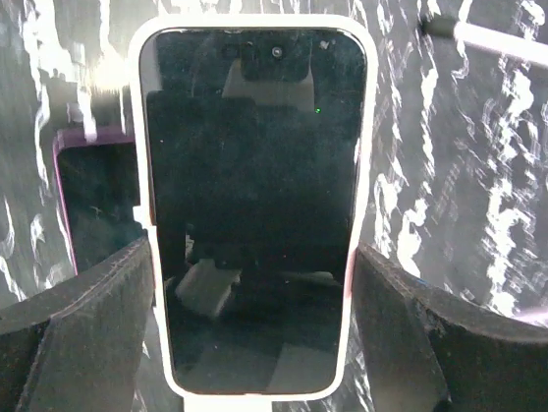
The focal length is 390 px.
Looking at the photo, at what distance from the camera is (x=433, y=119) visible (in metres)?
0.380

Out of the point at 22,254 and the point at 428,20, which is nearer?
the point at 22,254

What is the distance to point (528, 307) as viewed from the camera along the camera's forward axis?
0.513 metres

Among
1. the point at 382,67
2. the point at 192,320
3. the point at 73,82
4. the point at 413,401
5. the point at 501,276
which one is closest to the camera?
the point at 413,401

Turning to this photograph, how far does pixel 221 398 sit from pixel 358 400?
1.090 feet

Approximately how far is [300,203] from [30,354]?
8.9cm

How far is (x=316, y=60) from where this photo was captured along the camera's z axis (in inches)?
4.44

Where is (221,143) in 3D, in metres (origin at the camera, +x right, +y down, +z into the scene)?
(-0.017, -0.020, 0.121)

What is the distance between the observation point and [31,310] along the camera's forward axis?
0.077 metres

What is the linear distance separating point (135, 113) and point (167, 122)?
0.40 inches

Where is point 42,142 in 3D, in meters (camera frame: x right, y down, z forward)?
(-0.162, -0.045, 0.260)

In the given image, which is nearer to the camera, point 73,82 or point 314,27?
point 314,27

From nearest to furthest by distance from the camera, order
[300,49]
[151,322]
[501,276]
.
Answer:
[300,49]
[151,322]
[501,276]

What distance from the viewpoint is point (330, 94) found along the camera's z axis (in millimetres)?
117

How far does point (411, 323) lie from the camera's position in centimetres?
9.0

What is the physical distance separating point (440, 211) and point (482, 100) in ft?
0.396

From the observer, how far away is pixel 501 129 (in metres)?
0.417

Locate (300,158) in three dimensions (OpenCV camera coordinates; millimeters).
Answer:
(8, -15, 125)

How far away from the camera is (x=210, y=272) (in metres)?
0.139

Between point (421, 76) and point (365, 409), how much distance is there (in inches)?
14.52

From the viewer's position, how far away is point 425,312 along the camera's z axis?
0.084 m

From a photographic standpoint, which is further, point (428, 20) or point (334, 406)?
point (334, 406)
